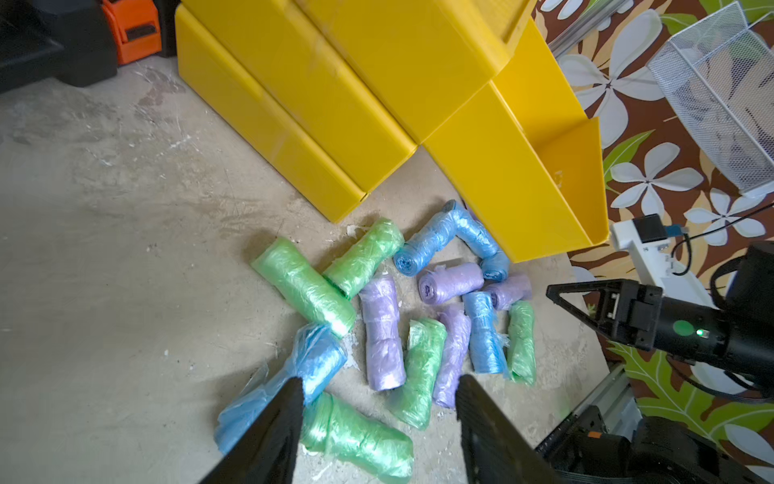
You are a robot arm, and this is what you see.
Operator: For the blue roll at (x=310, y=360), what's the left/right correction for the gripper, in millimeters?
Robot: left 61 mm
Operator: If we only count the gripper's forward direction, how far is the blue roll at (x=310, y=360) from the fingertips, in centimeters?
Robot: approximately 9.5 cm
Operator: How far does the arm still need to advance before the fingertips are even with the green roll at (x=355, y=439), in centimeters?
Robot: approximately 6.9 cm
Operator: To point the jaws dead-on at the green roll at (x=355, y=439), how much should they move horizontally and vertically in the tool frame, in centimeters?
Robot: left 2.4 cm; down 15.5 cm
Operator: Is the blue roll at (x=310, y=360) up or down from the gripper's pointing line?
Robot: down
